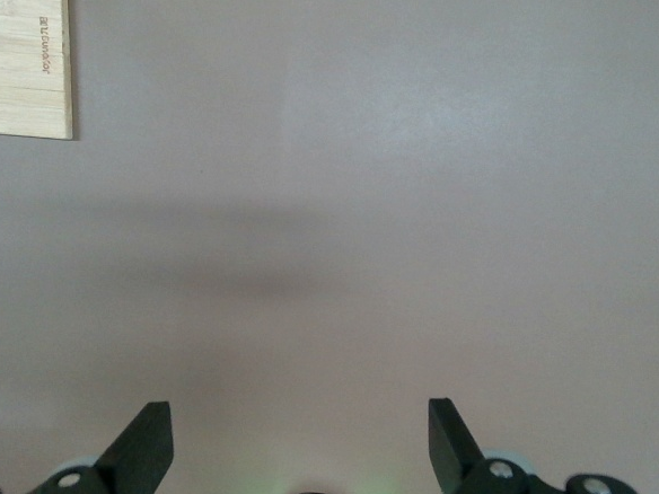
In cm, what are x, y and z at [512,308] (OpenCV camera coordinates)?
(27.2, 9.1, 64.3)

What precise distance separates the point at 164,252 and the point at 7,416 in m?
0.399

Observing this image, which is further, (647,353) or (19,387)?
(19,387)

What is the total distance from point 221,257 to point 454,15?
458mm

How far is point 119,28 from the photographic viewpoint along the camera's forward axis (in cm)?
58.1

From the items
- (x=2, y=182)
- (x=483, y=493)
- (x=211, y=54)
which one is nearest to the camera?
(x=483, y=493)

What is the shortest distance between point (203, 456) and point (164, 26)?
0.654m

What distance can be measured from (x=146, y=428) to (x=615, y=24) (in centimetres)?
69.1

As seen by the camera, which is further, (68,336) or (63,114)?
(68,336)

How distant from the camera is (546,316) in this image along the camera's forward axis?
2.112ft

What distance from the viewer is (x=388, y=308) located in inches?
25.62

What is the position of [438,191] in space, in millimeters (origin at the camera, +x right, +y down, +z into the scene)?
(153, -78, 611)

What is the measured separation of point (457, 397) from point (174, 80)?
2.047 ft

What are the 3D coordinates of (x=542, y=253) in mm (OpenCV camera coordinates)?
(306, 9, 624)

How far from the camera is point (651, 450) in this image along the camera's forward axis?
683mm

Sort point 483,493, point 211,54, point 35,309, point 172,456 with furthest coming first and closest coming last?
point 35,309 > point 211,54 > point 172,456 > point 483,493

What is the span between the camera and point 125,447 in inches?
4.68

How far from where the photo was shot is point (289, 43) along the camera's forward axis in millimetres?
578

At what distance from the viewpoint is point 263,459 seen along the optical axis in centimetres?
71.3

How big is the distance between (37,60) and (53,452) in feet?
2.021

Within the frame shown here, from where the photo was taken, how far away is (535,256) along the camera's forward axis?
625 millimetres

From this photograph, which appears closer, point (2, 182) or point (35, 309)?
point (2, 182)

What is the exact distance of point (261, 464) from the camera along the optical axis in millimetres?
714
